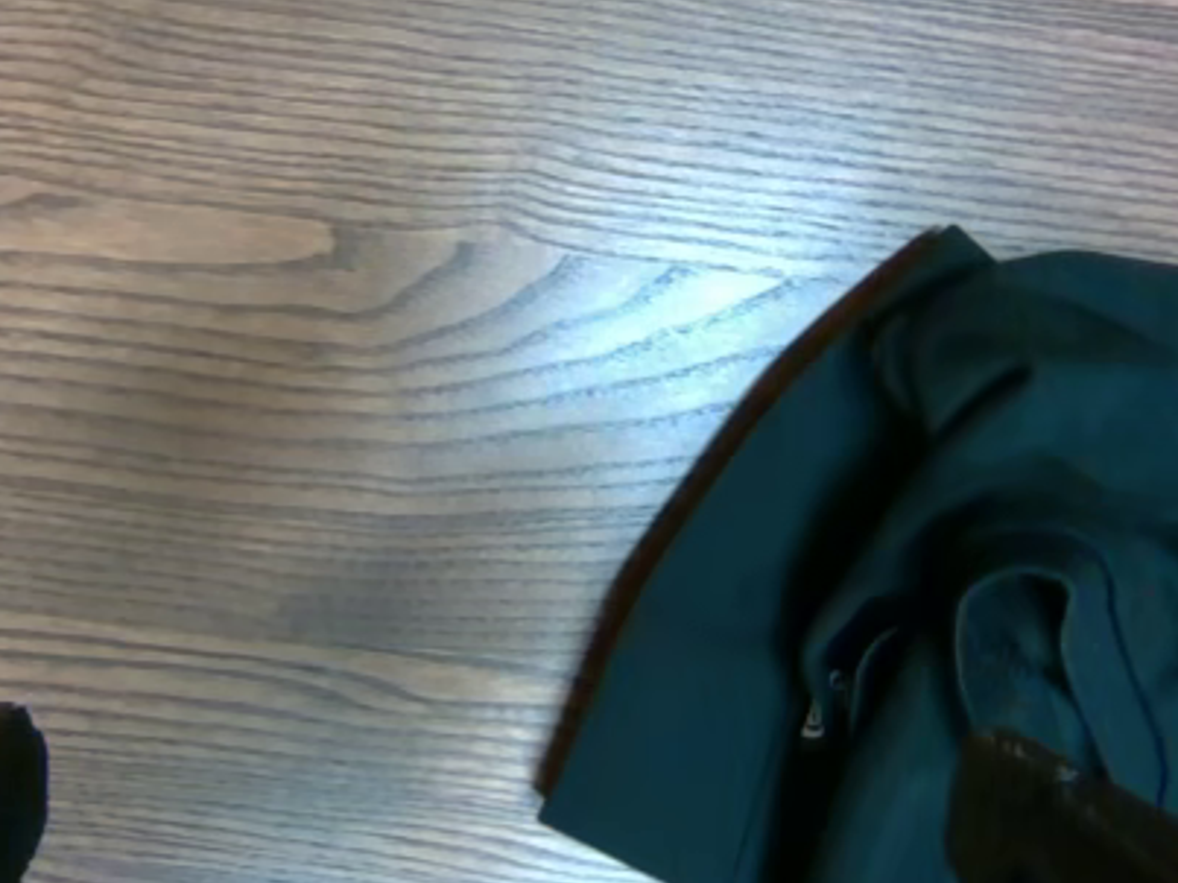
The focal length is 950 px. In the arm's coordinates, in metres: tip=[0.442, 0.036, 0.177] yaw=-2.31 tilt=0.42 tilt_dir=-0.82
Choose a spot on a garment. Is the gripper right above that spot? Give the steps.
Garment: at (1100, 402)
Spot straight below the gripper: (479, 515)
Error right in the image ≈ 0.172 m
Error up in the image ≈ 0.035 m
Image right, in the arm's axes = (cos(yaw), sin(yaw)) = (cos(-2.31), sin(-2.31)) = (-0.674, -0.739)
Image up, in the arm's axes = (-sin(yaw), cos(yaw)) = (0.739, -0.674)
Move = error right × image right + error up × image up = 0.172 × (-0.674, -0.739) + 0.035 × (0.739, -0.674) = (-0.090, -0.151) m
Goal = tip + move = (0.442, 0.036) + (-0.090, -0.151) = (0.352, -0.115) m
Length of the move = √((-0.090)² + (-0.151)²) = 0.176 m
Lined up (within 0.02 m)? 0.176 ≥ 0.02, so no
